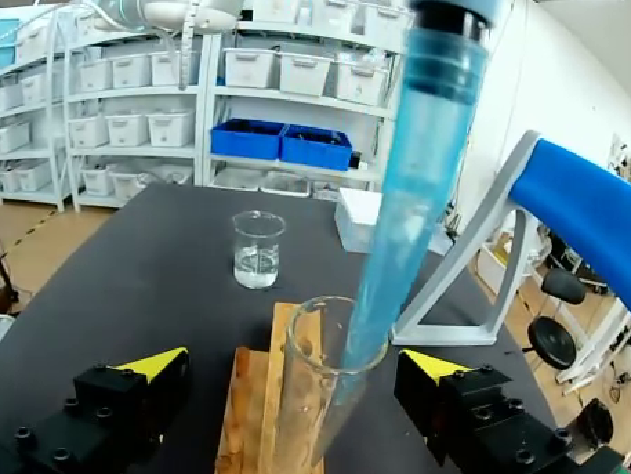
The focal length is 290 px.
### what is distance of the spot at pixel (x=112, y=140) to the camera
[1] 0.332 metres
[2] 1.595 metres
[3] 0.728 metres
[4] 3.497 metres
[2] 1.595 metres

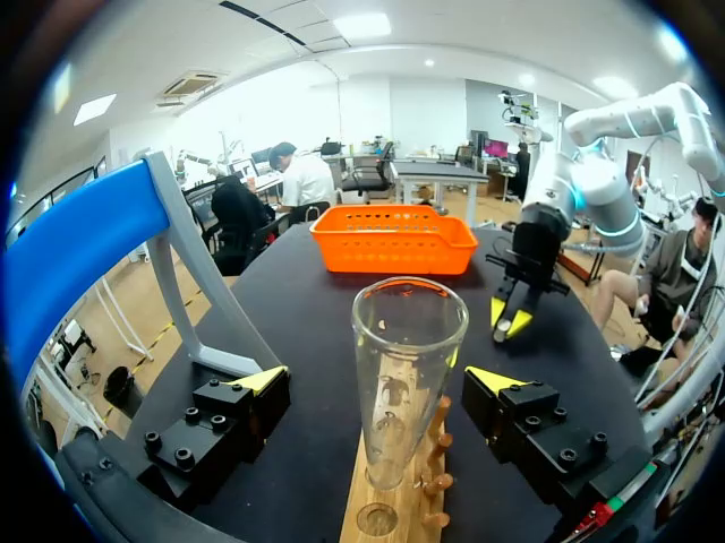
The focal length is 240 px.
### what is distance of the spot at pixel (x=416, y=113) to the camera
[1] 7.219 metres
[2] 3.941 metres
[2] 3.941 metres

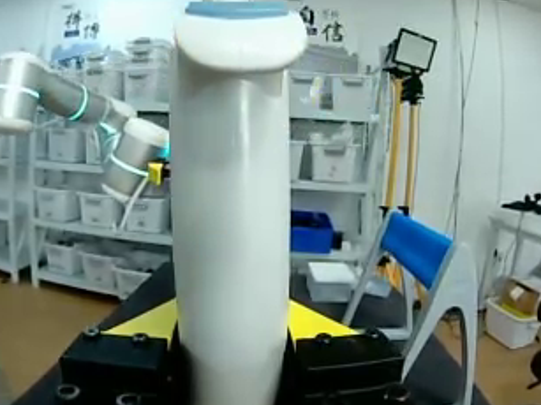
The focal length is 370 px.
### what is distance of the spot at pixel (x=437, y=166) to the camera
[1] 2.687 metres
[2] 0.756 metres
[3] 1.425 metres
[1] 2.687 metres

